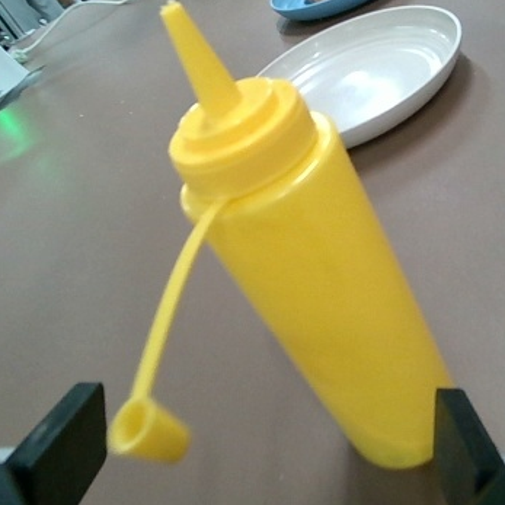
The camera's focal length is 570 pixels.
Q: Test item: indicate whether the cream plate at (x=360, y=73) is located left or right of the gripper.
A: right
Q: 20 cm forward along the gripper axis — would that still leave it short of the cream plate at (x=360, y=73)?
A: Yes
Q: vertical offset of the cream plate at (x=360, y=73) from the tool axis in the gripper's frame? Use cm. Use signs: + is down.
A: -12.5
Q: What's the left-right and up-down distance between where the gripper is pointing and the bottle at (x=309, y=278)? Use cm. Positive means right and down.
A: (1.0, -3.9)
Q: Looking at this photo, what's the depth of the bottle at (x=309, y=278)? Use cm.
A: 14.8
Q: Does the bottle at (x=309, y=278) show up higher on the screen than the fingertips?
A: Yes
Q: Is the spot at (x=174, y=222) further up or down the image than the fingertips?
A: Up
